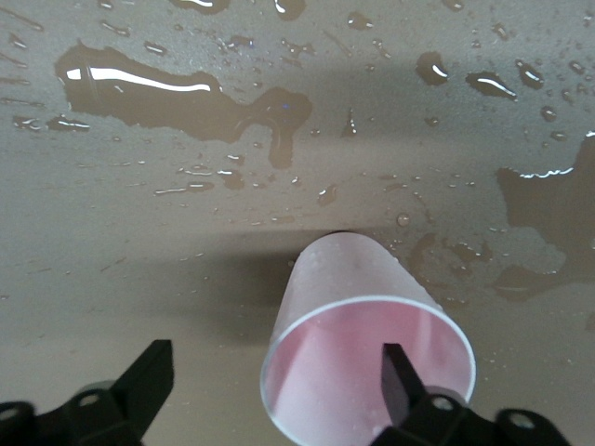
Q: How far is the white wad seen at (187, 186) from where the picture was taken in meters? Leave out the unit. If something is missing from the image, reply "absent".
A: absent
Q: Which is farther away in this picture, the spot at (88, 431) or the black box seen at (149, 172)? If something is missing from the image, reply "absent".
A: absent
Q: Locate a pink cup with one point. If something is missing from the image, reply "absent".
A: (362, 358)
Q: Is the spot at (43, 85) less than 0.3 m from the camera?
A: Yep
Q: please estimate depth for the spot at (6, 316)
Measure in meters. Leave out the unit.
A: 0.217
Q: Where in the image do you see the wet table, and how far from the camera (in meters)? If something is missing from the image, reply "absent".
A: (139, 232), 0.198 m
